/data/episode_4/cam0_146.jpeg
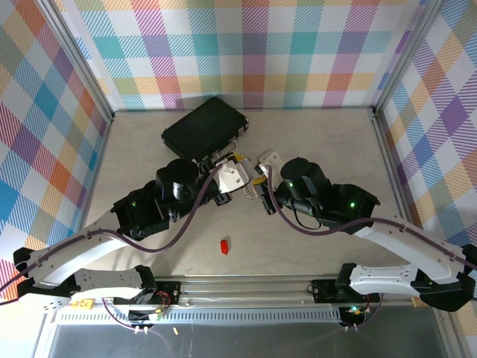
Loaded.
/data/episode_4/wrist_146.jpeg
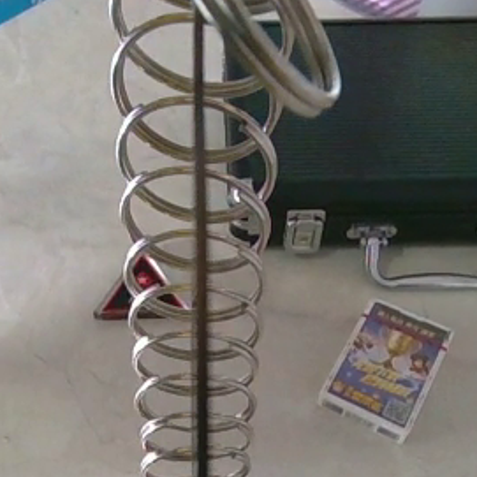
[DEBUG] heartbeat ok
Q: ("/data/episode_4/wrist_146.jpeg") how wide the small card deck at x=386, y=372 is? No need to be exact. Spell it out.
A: Sixty millimetres.
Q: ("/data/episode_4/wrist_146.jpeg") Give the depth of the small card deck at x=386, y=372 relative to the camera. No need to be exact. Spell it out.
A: Four hundred fifty-one millimetres.
